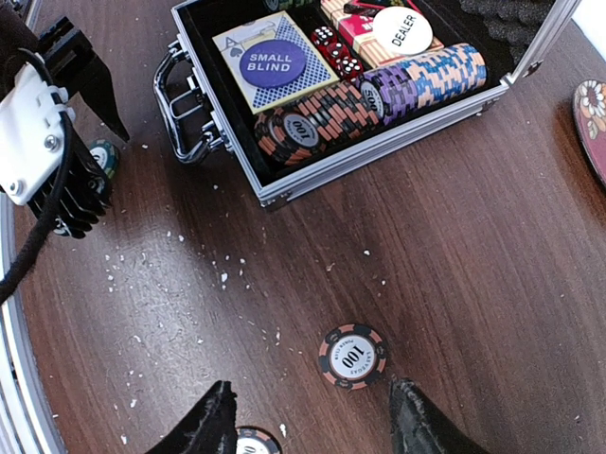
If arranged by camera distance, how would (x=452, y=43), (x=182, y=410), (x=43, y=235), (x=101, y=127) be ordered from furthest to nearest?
(x=101, y=127) → (x=452, y=43) → (x=182, y=410) → (x=43, y=235)

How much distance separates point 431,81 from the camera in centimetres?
18.4

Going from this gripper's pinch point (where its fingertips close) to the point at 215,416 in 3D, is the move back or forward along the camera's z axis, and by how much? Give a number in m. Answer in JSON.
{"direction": "back", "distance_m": 0.020}

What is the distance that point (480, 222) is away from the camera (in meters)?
0.204

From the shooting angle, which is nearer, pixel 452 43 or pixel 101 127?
pixel 452 43

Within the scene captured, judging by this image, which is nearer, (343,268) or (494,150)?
(343,268)

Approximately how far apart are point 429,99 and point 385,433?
0.218 meters

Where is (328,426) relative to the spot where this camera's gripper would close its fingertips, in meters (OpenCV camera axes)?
(0.011, 0.070, 0.080)

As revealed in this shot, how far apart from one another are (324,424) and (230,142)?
0.182 meters

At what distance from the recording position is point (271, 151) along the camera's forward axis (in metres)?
0.181

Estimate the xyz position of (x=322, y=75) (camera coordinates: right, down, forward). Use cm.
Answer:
(1.0, -10.3, 20.4)

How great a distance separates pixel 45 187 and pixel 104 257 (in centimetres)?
11.5

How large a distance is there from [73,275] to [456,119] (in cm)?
30.9

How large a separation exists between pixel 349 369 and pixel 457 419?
8.7cm

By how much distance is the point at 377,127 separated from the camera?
0.193 metres

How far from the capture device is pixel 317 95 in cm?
18.5

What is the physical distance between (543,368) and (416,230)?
14.6 centimetres

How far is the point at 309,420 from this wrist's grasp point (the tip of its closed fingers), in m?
0.104

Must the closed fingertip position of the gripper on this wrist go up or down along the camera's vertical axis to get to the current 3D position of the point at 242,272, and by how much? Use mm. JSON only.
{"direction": "up", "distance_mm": 24}

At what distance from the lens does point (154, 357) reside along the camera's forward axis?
0.599ft

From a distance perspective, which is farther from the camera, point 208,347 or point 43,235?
point 208,347

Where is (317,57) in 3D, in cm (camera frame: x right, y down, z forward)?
(0.7, -12.0, 20.8)

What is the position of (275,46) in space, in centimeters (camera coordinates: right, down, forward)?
(-2.3, -12.9, 20.8)

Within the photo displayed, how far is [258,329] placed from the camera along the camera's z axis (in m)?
0.188

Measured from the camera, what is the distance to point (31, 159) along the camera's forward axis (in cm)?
9.4

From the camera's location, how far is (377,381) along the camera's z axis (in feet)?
0.586

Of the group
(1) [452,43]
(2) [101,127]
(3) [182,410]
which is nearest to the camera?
(3) [182,410]
